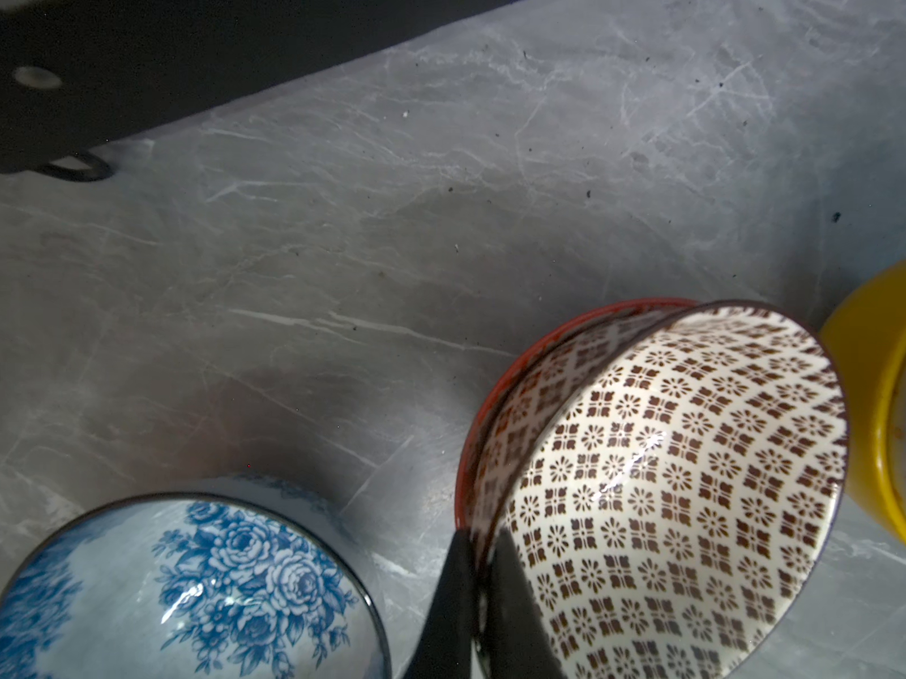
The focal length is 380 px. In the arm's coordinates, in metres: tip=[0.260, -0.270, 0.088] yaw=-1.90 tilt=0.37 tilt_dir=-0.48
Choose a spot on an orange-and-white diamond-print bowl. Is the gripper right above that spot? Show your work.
Orange-and-white diamond-print bowl: pixel (667, 515)
Where the gripper would land: (479, 552)
Gap right in the image ≈ 0.069 m
Gap up in the image ≈ -0.014 m, ignoring height (the point only appears above the landing spot because of the viewpoint)
Image right, in the arm's axes = (cos(yaw), sin(yaw)) = (cos(-1.90), sin(-1.90)) = (-0.323, -0.946)
Image up, in the arm's axes = (-sin(yaw), cos(yaw)) = (0.946, -0.323)
Move = gap right · image right + gap up · image up = 0.069 · (-0.323, -0.946) + (-0.014) · (0.946, -0.323) = (-0.036, -0.061) m
New position = tip + move = (0.260, -0.270) + (-0.036, -0.061) = (0.224, -0.331) m
Distance to move = √((-0.036)² + (-0.061)²) = 0.071 m
Lined up (within 0.02 m)? 0.071 ≥ 0.02, so no
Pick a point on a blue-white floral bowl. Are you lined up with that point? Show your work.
Blue-white floral bowl: pixel (180, 583)
Where the gripper would land: (479, 552)
Gap right in the image ≈ -0.118 m
Gap up in the image ≈ -0.050 m
Image right, in the arm's axes = (cos(yaw), sin(yaw)) = (cos(-1.90), sin(-1.90)) = (-0.323, -0.946)
Image up, in the arm's axes = (-sin(yaw), cos(yaw)) = (0.946, -0.323)
Move = gap right · image right + gap up · image up = -0.118 · (-0.323, -0.946) + (-0.050) · (0.946, -0.323) = (-0.009, 0.128) m
New position = tip + move = (0.260, -0.270) + (-0.009, 0.128) = (0.251, -0.142) m
Distance to move = √((-0.009)² + 0.128²) = 0.128 m
Lined up (within 0.02 m)? 0.128 ≥ 0.02, so no
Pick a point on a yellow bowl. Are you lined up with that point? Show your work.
Yellow bowl: pixel (871, 331)
Where the gripper would land: (479, 552)
Gap right in the image ≈ 0.133 m
Gap up in the image ≈ 0.047 m
Image right, in the arm's axes = (cos(yaw), sin(yaw)) = (cos(-1.90), sin(-1.90)) = (-0.323, -0.946)
Image up, in the arm's axes = (-sin(yaw), cos(yaw)) = (0.946, -0.323)
Move = gap right · image right + gap up · image up = 0.133 · (-0.323, -0.946) + 0.047 · (0.946, -0.323) = (0.002, -0.141) m
New position = tip + move = (0.260, -0.270) + (0.002, -0.141) = (0.262, -0.411) m
Distance to move = √(0.002² + (-0.141)²) = 0.141 m
Lined up (within 0.02 m)? 0.141 ≥ 0.02, so no
